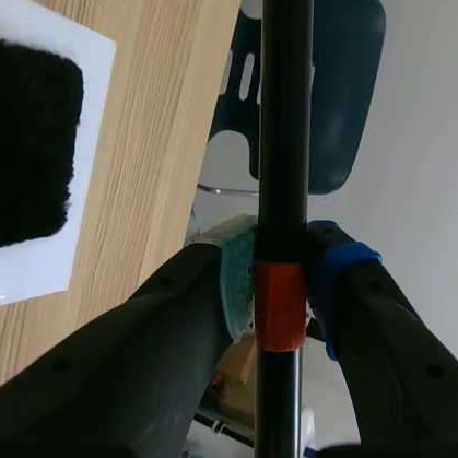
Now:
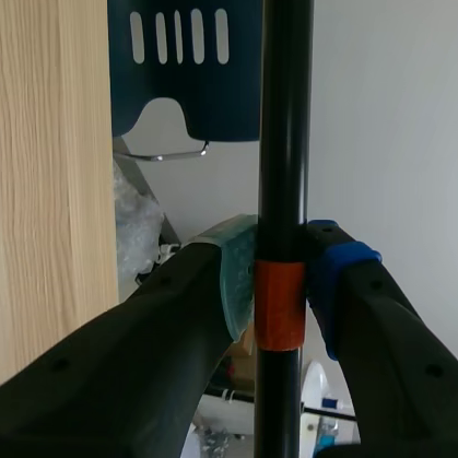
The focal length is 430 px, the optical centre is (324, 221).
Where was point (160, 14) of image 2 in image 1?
[250, 55]
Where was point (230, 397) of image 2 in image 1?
[219, 430]
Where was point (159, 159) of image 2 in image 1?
[216, 191]
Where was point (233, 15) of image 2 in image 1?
[320, 73]
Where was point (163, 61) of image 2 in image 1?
[243, 98]
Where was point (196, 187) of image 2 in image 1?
[235, 212]
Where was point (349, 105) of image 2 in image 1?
[406, 173]
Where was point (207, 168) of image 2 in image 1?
[251, 198]
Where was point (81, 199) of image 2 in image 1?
[156, 242]
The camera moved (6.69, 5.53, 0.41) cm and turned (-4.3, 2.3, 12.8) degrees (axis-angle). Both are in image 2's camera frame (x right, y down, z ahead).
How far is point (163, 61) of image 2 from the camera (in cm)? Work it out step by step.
Match in image 1: (243, 98)
Lens distortion: small
Without the rotation = (243, 98) rotated by (4.3, -2.3, -12.8) degrees = (193, 85)
Disparity in x = 193 - 163 = 30 px
Pixels from centre = 193 - 324 = -131 px
Depth = (focal length × move right - pixels from centre × move ahead) / disparity = (430 × 6.69 - (-131) × 0.41) / 30 = (2876.7 - (-53.71)) / 30 = 2930.41 / 30 = 97.7 cm
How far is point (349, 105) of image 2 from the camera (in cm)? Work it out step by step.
Match in image 1: (406, 173)
Lens distortion: small
Without the rotation = (406, 173) rotated by (4.3, -2.3, -12.8) degrees = (373, 125)
Disparity in x = 373 - 349 = 24 px
Pixels from centre = 373 - 324 = 49 px
Depth = (focal length × move right - pixels from centre × move ahead) / disparity = (430 × 6.69 - 49 × 0.41) / 24 = (2876.7 - 20.09) / 24 = 2856.61 / 24 = 119.0 cm
